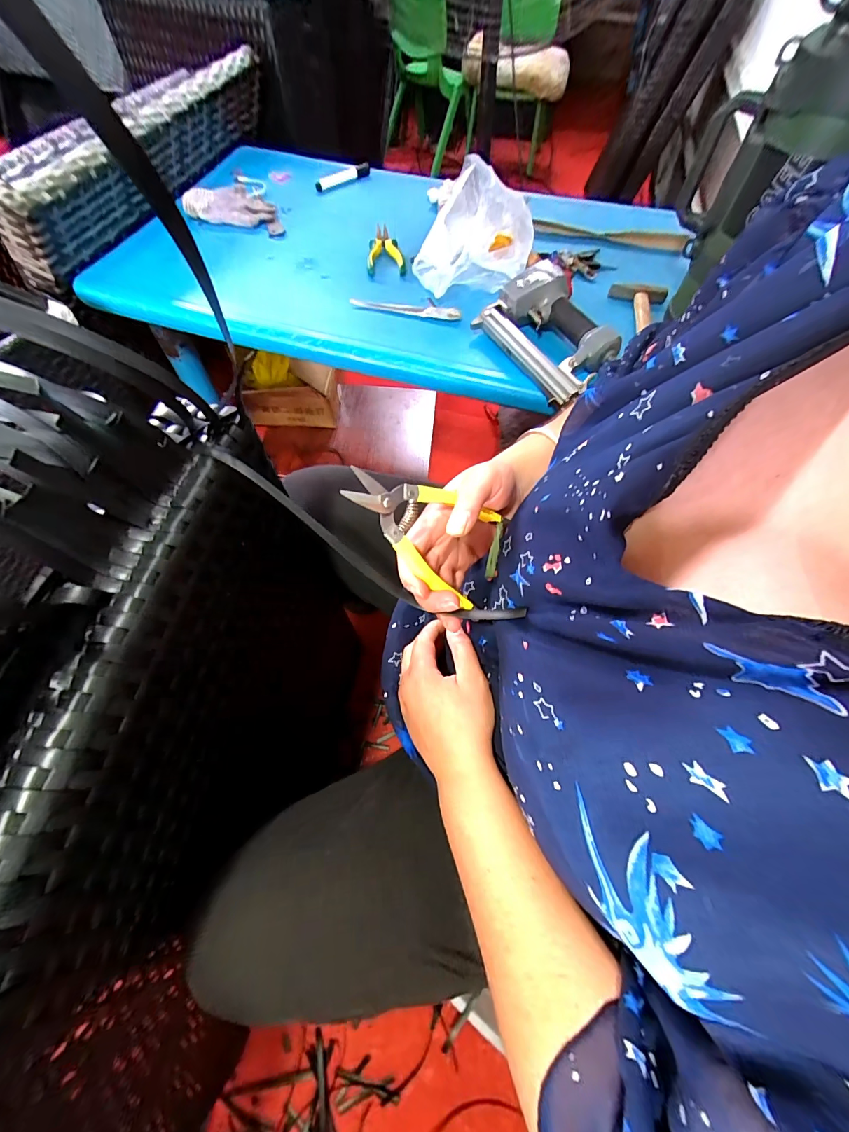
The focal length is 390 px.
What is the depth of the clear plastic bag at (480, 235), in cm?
62.2
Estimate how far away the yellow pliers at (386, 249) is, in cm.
71.9
